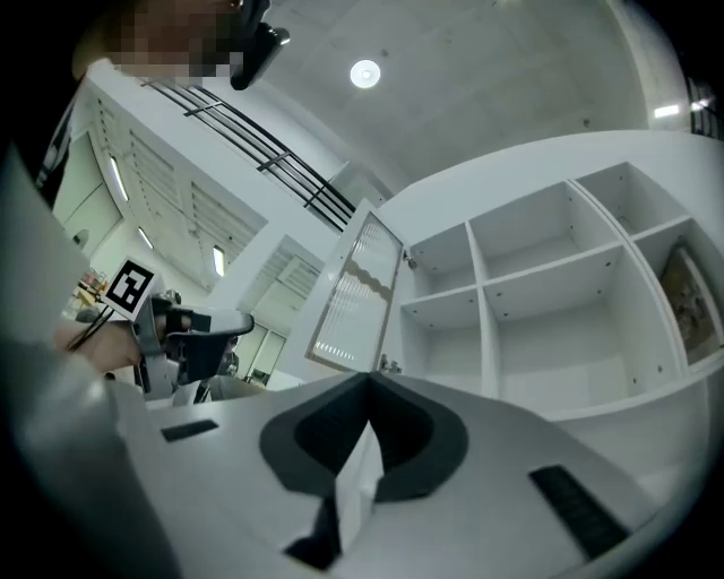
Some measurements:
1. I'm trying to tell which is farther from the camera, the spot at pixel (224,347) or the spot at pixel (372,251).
The spot at pixel (372,251), it's more distant.
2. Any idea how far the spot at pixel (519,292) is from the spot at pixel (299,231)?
Estimated: 182.1 centimetres.
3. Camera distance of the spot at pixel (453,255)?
About 72.7 centimetres.
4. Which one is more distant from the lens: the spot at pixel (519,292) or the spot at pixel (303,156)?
The more distant is the spot at pixel (303,156).
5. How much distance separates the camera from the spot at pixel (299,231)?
167.3 centimetres or so.
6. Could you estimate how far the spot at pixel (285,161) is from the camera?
196.8 centimetres from the camera.
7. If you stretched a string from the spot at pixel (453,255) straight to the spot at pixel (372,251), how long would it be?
Around 40.2 centimetres, point to point.
